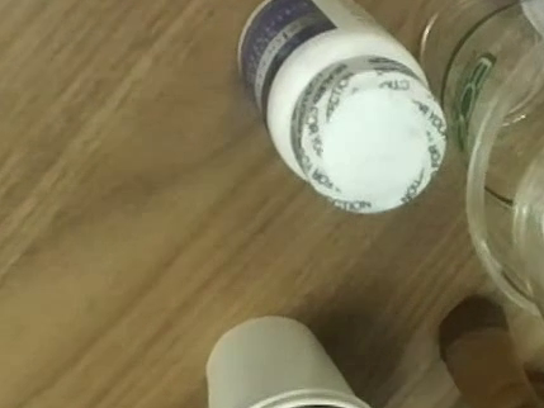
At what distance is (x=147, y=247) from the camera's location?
0.337 m

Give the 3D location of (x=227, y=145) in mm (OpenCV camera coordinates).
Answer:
(-14, -19, 326)

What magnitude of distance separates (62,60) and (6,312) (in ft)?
0.297

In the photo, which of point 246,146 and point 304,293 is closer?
point 246,146

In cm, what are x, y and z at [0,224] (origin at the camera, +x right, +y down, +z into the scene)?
(-8.6, 0.8, 32.4)

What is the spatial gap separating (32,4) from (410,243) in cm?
15.2

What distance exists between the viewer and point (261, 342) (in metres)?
0.338

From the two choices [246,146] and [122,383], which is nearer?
[246,146]

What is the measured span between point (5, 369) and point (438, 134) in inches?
7.34

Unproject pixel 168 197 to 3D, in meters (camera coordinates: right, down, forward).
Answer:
(-0.034, -0.002, 0.330)

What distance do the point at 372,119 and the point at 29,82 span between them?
0.393ft

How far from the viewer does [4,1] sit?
0.297m

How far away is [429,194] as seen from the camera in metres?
0.347

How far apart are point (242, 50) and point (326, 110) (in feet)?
0.244

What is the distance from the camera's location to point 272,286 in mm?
352

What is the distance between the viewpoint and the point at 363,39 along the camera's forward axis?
25.0cm

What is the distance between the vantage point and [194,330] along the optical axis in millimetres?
354

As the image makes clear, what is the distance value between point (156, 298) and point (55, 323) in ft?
0.114

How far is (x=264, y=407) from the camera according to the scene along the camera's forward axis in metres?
0.296

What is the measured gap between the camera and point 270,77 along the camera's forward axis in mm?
263
